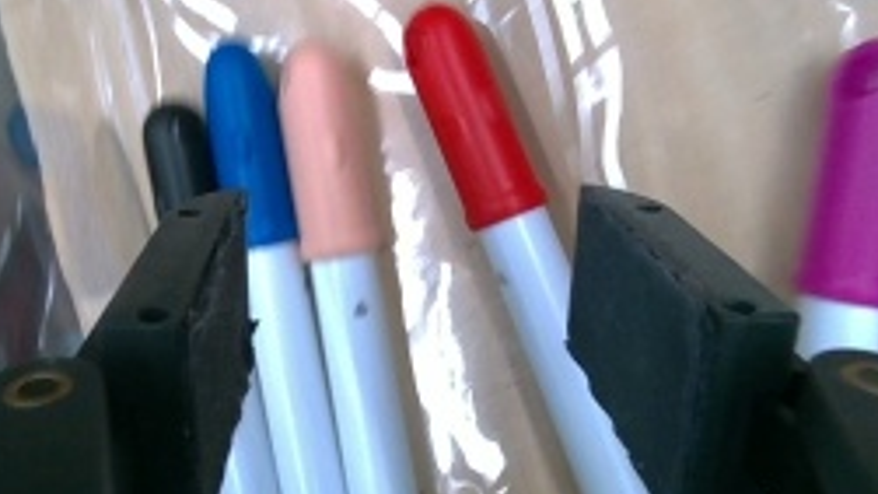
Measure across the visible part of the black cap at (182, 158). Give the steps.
Actual size: about 1.4 cm
Endpoints: (149, 165), (211, 153)
Size in the image = sqrt((211 - 149)^2 + (165 - 153)^2) = 63 px
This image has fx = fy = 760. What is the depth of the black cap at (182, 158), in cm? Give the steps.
Depth = focal length * actual size / size in the image = 760 * 1.4 / 63 = 16.9 cm
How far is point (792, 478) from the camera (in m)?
0.067
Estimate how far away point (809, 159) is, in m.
0.147
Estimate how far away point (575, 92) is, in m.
0.160
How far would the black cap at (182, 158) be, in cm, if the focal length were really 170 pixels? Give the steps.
Depth = focal length * actual size / size in the image = 170 * 1.4 / 63 = 3.8 cm
